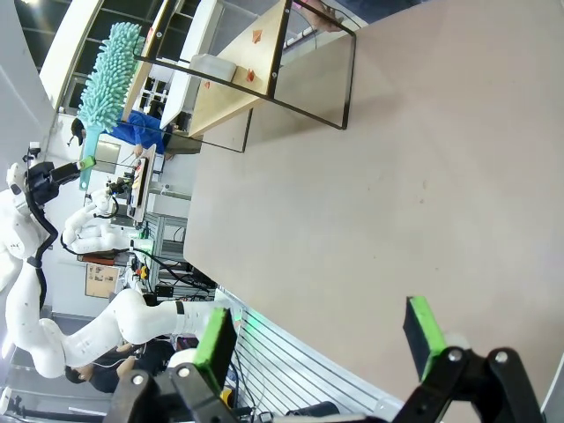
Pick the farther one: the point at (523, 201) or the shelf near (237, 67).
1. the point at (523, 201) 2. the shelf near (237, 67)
2
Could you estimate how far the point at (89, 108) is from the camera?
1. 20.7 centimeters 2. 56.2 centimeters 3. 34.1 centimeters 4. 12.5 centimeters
2
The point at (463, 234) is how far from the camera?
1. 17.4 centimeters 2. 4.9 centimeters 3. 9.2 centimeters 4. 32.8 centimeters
4
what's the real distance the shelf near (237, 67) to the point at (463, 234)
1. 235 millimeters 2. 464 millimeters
2
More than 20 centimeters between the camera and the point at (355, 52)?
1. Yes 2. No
1
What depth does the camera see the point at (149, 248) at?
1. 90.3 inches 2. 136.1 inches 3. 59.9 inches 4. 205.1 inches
1
